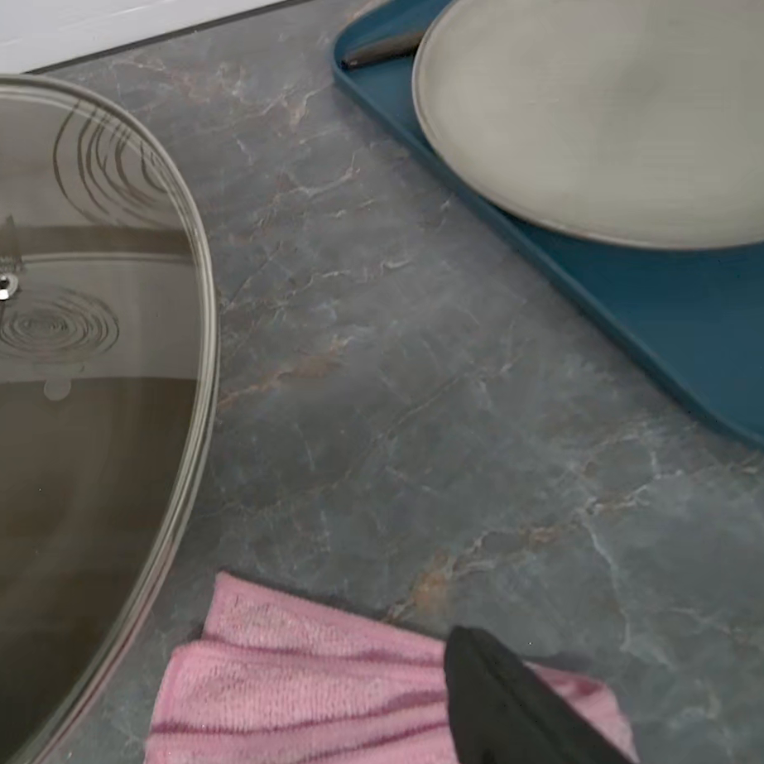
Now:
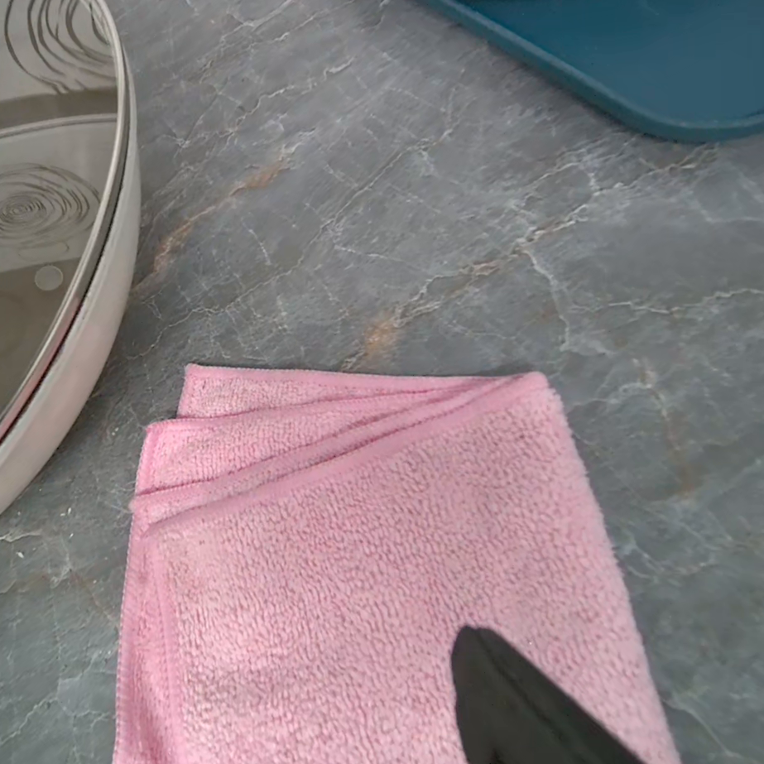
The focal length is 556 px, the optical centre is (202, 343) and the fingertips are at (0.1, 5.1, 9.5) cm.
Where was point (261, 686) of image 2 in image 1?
out of view
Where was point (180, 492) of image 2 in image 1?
[205, 741]
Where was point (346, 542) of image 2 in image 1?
out of view
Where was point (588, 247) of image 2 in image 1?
[649, 535]
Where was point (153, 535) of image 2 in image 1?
out of view
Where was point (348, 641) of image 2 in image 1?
out of view
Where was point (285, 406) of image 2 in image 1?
[329, 657]
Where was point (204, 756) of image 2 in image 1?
out of view
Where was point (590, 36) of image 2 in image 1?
[654, 306]
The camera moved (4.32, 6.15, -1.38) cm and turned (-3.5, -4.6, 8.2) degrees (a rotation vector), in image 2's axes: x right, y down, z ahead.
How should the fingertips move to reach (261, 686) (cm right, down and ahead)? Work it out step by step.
Same point in image 1: out of view, so can't triangulate
Estimated depth ≈ 17.9 cm
Right of the camera ≈ 1.9 cm
Down from the camera ≈ 10.3 cm
From the fingertips = (right, down, depth) - fingertips = (1.9, 10.3, 17.9) - (0.1, 5.1, 9.5) = (1.8, 5.2, 8.4) cm
Would the fingertips close on that exact spot? no
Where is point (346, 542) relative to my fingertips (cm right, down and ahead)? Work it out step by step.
Same point in image 1: out of view, so can't triangulate
Estimated depth ≈ 18.8 cm
Right of the camera ≈ 4.9 cm
Down from the camera ≈ 6.3 cm
From the fingertips = (right, down, depth) - fingertips = (4.9, 6.3, 18.8) - (0.1, 5.1, 9.5) = (4.8, 1.2, 9.3) cm
Would the fingertips close on that exact spot? no
